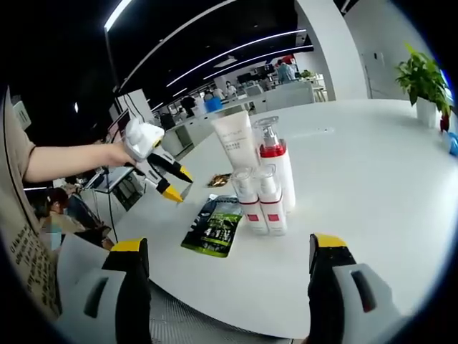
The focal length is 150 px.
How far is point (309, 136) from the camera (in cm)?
46.8
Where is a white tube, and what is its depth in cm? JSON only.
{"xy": [232, 128], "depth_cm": 21.2}
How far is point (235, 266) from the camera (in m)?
0.197
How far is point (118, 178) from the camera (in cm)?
49.2
